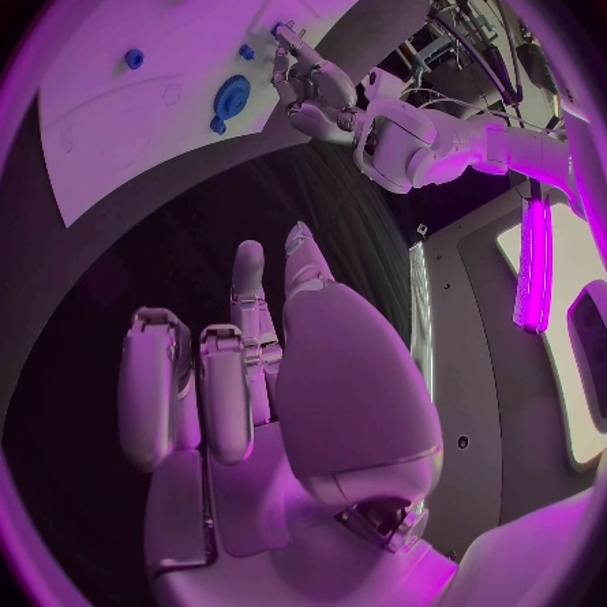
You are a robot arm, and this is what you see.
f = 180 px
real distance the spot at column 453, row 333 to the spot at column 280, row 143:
1.9 m.
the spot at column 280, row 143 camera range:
0.5 m.
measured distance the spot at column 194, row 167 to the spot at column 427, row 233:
3.5 m.
